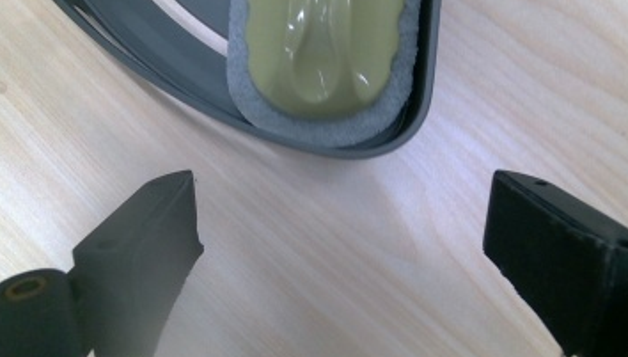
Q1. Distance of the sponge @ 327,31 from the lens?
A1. 137 mm.

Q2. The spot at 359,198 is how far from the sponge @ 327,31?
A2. 81 mm.

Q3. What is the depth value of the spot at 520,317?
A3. 188 mm.

